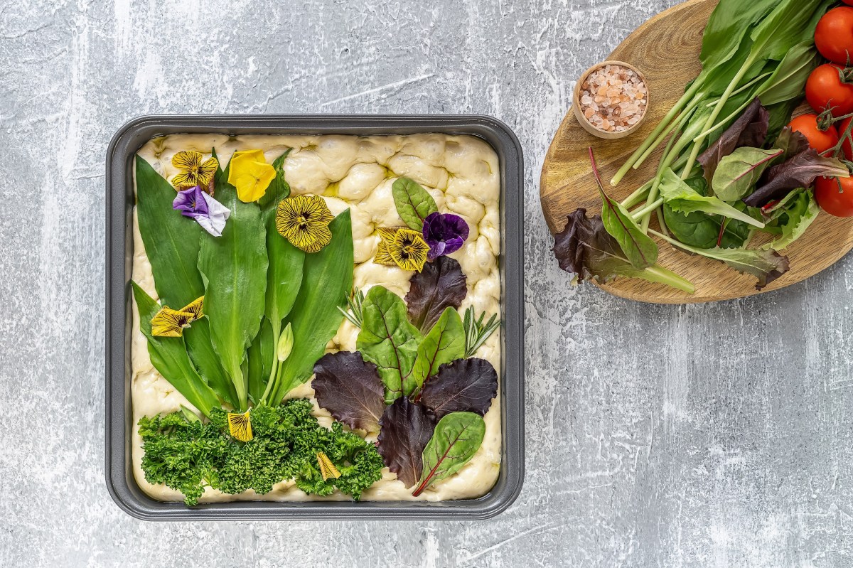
Length of the cherry tomato at (x=814, y=132), in centimetres? No need to be exact. Just the number.
3
How far away does the square baking pan sit from the point where this was shot, in centimetres? No need to be exact. Just the number.
53
Would you mind estimating how wide the small wooden bowl is, in centimetres? No need to be exact. Just the number.
5
Set the gripper width for the square baking pan: how wide is it, in centimetres? No need to be exact. Just the number.
25
Guess how far the cherry tomato at (x=814, y=132) is from the lens. Measure in centimetres. No need to be exact. Just the number.
54
